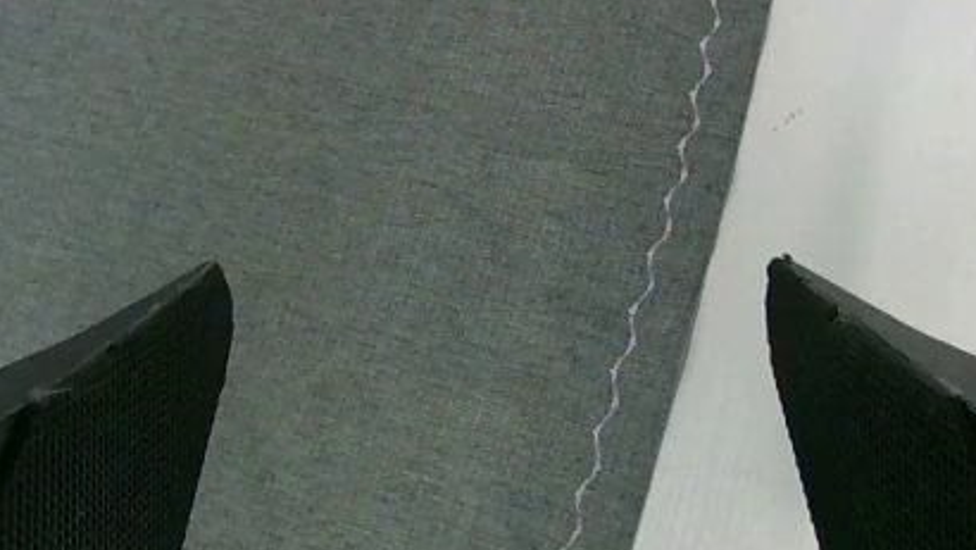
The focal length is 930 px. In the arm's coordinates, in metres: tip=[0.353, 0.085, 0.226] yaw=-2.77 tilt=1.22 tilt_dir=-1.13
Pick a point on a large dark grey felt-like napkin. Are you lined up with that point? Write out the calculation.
Large dark grey felt-like napkin: pixel (363, 8)
Where the gripper would land if lowered straight down: (612, 398)
Offset right in the picture ~ -0.103 m
Offset up in the picture ~ 0.171 m
Picture right, in the arm's axes = (cos(yaw), sin(yaw)) = (cos(-2.77), sin(-2.77)) = (-0.932, -0.363)
Picture up, in the arm's axes = (-sin(yaw), cos(yaw)) = (0.363, -0.932)
Move = offset right * picture right + offset up * picture up = -0.103 * (-0.932, -0.363) + 0.171 * (0.363, -0.932) = (0.158, -0.122) m
Target = tip + move = (0.353, 0.085) + (0.158, -0.122) = (0.511, -0.037) m
Length of the move = sqrt(0.158**2 + (-0.122)**2) = 0.200 m
Lined up (within 0.02 m)? 0.200 >= 0.02, so no
